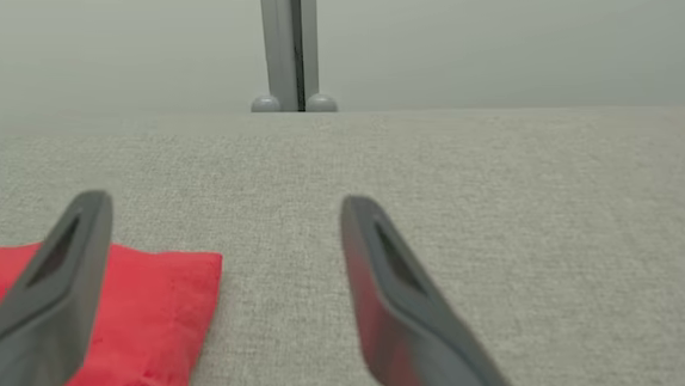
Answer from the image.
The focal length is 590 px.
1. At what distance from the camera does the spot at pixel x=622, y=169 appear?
About 36.1 cm.
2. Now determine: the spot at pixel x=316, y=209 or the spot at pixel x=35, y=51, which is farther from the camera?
The spot at pixel x=35, y=51.
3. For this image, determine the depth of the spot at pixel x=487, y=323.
About 25.5 cm.
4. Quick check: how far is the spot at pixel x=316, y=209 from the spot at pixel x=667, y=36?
About 53.4 cm.
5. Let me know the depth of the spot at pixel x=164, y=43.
About 69.5 cm.
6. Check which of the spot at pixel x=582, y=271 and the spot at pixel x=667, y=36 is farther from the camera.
The spot at pixel x=667, y=36.
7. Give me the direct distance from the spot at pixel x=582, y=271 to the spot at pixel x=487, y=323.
About 5.9 cm.
